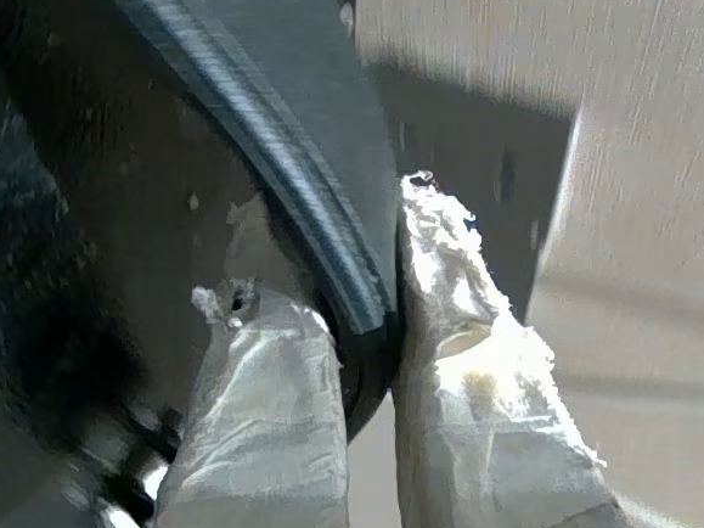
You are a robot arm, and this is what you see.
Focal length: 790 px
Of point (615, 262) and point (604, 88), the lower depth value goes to point (604, 88).
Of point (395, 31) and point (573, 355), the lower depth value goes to point (395, 31).
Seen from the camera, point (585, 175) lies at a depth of 31 cm.
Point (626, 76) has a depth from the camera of 27 cm.
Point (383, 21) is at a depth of 29 cm.
